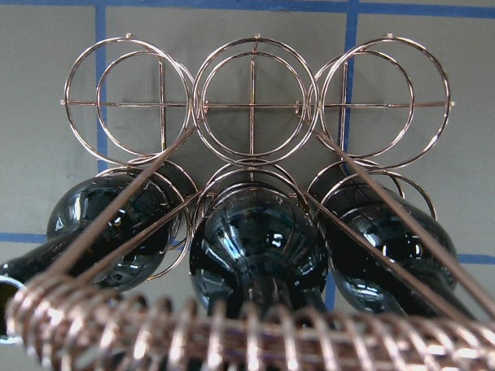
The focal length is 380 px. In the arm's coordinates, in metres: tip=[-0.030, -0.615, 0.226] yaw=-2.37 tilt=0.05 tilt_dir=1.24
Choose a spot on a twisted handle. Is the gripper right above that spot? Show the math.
Twisted handle: at (219, 330)
Spot straight below the gripper: (258, 208)
Gap right in the image ≈ -0.014 m
Gap up in the image ≈ 0.020 m, after correcting for the viewing angle (in raw pixels, the point is below the landing spot)
Image right, in the arm's axes = (cos(yaw), sin(yaw)) = (cos(-2.37), sin(-2.37)) = (-0.717, -0.697)
Image up, in the arm's axes = (-sin(yaw), cos(yaw)) = (0.697, -0.717)
Move = gap right × image right + gap up × image up = -0.014 × (-0.717, -0.697) + 0.020 × (0.697, -0.717) = (0.024, -0.005) m
Target = tip + move = (-0.030, -0.615) + (0.024, -0.005) = (-0.006, -0.620) m
Distance to move = √(0.024² + (-0.005)²) = 0.025 m
Lined up (within 0.02 m)? 0.025 ≥ 0.02, so no
